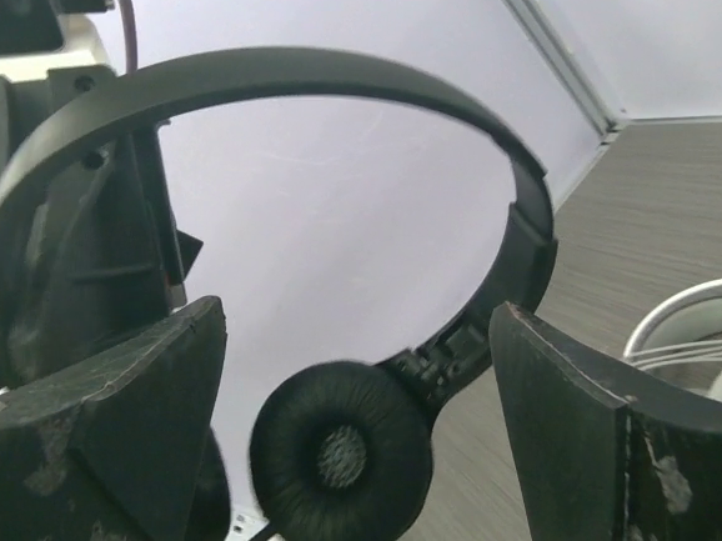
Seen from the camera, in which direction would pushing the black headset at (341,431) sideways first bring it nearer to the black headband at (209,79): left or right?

left

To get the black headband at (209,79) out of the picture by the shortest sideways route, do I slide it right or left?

left

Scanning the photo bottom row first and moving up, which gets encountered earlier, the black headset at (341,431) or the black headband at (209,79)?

the black headset

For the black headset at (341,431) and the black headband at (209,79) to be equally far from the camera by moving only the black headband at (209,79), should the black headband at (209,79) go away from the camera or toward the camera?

away from the camera

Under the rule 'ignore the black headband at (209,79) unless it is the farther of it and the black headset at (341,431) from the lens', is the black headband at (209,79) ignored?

yes

